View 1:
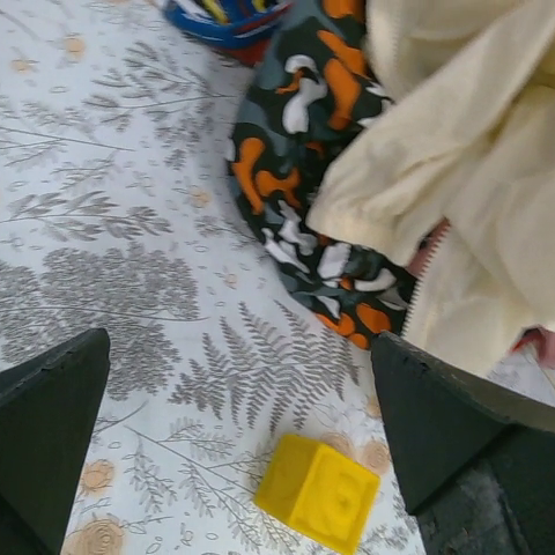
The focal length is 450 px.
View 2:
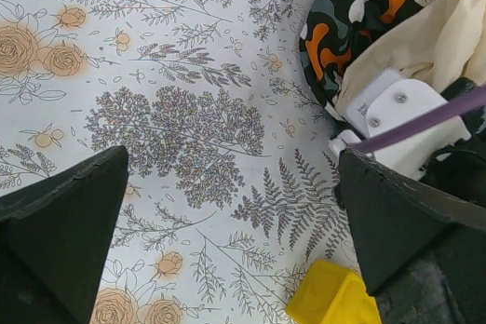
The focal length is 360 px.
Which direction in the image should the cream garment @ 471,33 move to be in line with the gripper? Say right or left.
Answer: left
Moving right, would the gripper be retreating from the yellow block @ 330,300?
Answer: No
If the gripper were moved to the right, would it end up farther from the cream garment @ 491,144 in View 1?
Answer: No
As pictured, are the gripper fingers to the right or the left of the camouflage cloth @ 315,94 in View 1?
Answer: left
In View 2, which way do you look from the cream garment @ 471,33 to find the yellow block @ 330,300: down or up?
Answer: down
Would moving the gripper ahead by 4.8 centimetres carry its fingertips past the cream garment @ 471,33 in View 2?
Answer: No
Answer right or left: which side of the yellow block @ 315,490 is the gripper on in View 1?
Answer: left
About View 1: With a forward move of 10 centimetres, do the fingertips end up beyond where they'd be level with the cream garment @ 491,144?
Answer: No
